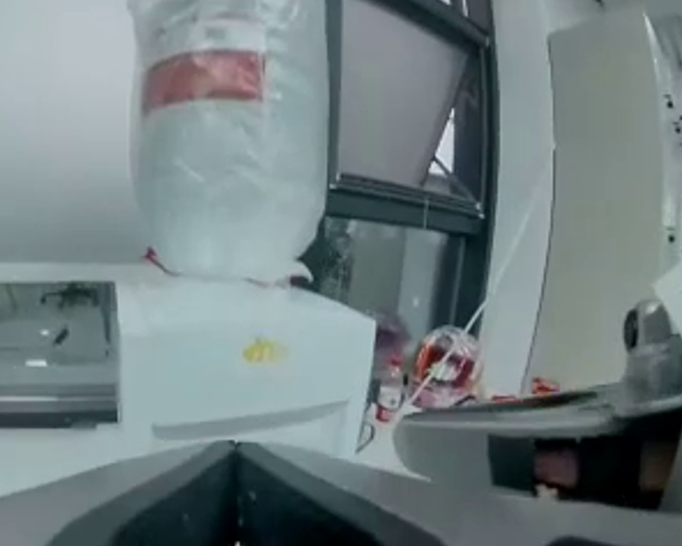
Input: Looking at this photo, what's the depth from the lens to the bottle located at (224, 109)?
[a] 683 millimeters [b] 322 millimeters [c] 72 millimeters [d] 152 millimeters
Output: b
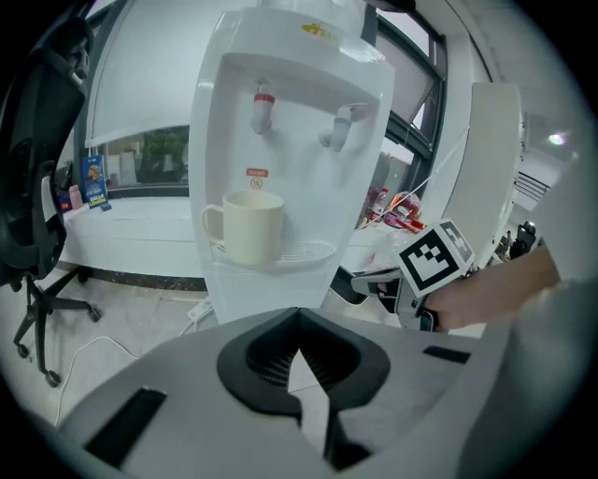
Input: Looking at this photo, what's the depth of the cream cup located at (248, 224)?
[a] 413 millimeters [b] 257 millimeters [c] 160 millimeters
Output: c
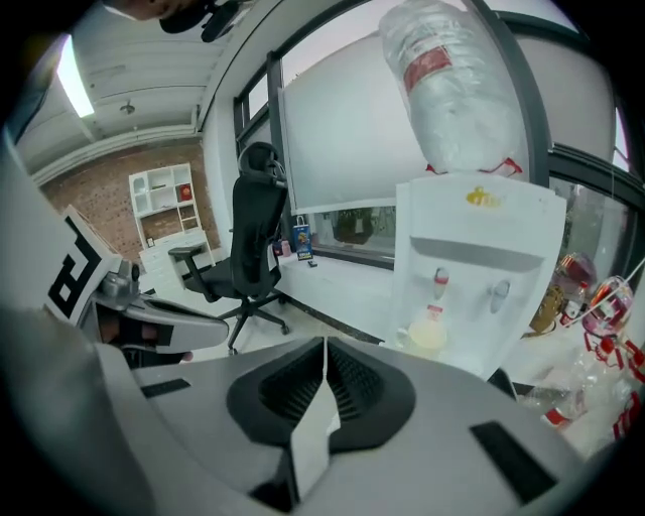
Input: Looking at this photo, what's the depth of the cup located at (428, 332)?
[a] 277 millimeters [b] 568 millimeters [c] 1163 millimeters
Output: a
